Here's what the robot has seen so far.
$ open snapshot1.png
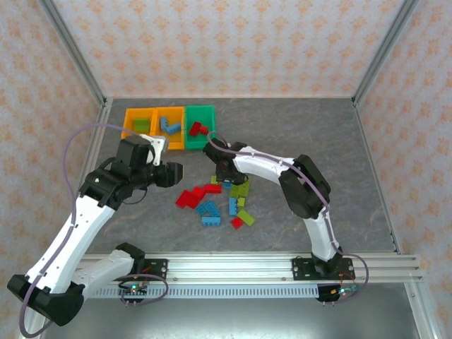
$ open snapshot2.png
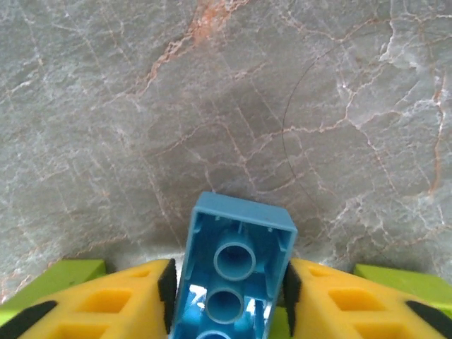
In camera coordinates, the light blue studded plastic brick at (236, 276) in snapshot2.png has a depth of 81 millimetres.
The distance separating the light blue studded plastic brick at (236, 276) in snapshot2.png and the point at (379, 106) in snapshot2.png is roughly 76 millimetres.
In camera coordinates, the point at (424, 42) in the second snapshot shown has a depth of 94 millimetres.
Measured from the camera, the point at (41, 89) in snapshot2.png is 102 millimetres away.
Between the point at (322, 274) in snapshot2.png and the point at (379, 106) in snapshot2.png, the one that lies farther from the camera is the point at (379, 106) in snapshot2.png.
